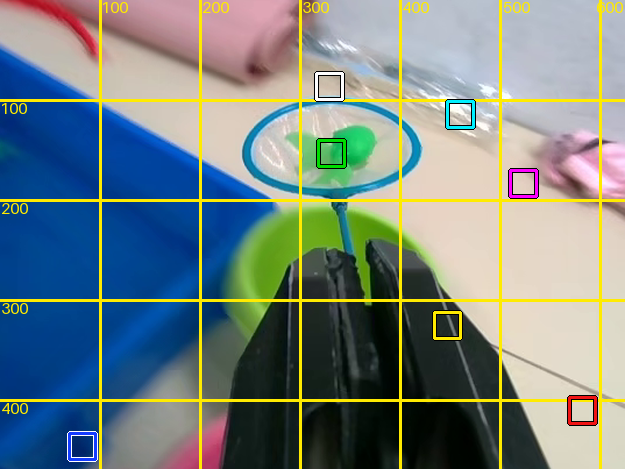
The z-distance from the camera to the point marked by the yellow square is 7 cm.
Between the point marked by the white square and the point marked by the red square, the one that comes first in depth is the point marked by the red square.
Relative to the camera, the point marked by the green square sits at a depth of 19 cm.
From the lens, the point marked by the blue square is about 23 cm away.
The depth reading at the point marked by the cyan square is 61 cm.
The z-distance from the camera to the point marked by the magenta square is 55 cm.
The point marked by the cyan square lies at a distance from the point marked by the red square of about 41 cm.
